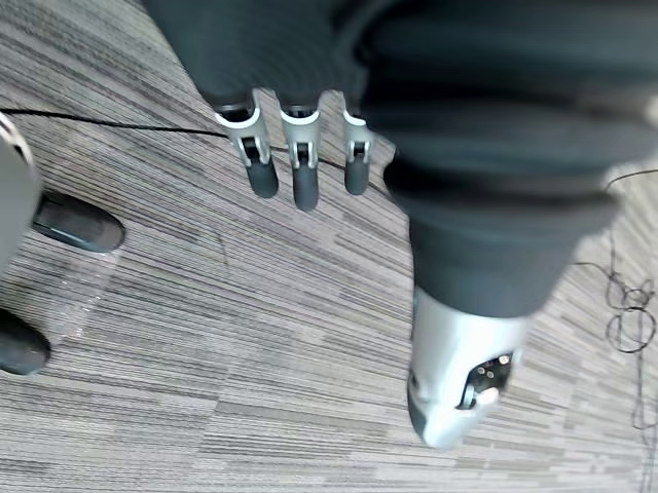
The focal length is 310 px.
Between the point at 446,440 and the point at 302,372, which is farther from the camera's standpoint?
the point at 302,372

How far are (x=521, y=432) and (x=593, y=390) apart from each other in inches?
25.46

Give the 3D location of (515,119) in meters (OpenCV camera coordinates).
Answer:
(0.026, -0.020, 0.046)

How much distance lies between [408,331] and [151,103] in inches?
30.08

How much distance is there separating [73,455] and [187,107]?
60.8cm

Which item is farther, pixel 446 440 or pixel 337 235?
pixel 337 235

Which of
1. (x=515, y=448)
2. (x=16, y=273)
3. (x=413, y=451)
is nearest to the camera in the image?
(x=16, y=273)

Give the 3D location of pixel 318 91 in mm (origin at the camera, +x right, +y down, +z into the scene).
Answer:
(-4, -37, 71)

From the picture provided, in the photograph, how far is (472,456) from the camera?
1046mm

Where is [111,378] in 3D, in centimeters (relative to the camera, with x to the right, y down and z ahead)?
(-37.8, 20.7, 51.9)

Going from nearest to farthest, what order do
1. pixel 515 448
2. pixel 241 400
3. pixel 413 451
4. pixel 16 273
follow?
pixel 16 273
pixel 241 400
pixel 413 451
pixel 515 448

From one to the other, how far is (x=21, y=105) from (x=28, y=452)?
1.707 ft

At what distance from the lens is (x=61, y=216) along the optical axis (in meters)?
0.452

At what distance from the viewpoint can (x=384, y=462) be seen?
84.3 cm

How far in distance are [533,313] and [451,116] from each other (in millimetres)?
57

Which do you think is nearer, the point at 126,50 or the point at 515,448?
the point at 126,50

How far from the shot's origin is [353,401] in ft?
2.541

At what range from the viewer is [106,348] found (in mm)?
513

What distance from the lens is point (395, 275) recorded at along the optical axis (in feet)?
2.678

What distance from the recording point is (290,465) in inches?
27.55

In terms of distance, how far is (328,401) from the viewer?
738 mm

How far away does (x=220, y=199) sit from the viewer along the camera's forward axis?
0.584 m

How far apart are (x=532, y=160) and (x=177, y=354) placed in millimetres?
642
